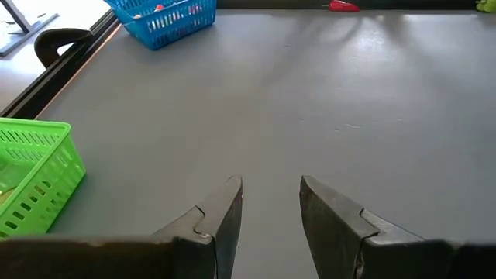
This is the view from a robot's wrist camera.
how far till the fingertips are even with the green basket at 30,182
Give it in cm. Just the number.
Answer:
6.3
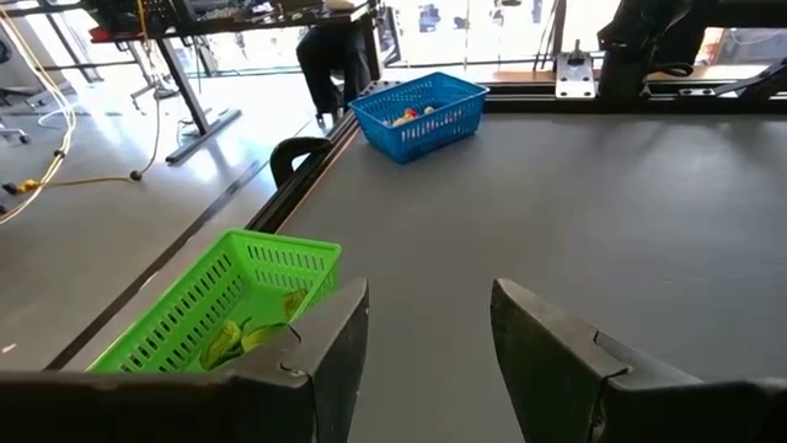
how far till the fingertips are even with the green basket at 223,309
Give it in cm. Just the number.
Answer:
19.2
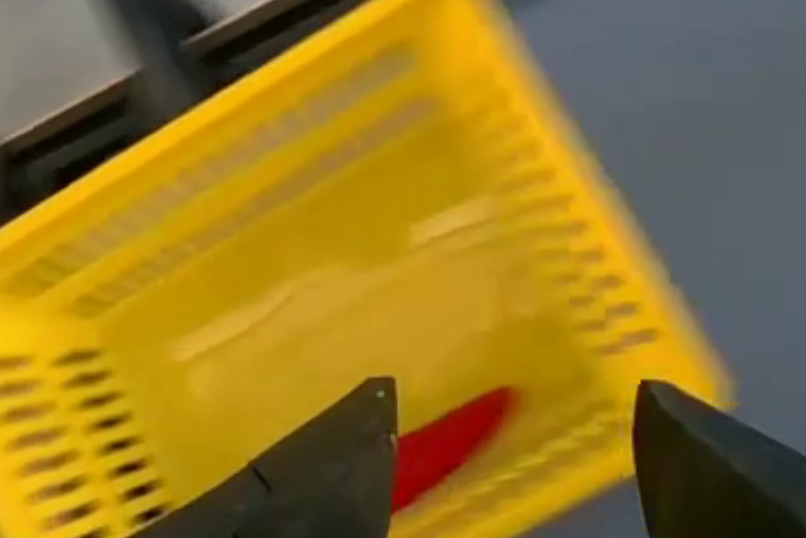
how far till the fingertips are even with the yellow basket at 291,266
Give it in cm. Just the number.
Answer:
10.7
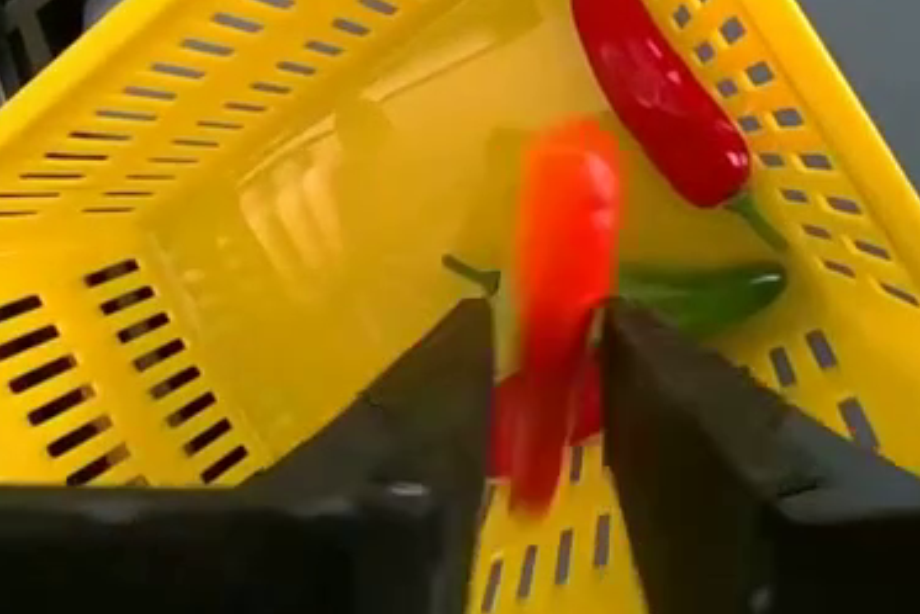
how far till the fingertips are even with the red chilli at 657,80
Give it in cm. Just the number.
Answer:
4.3
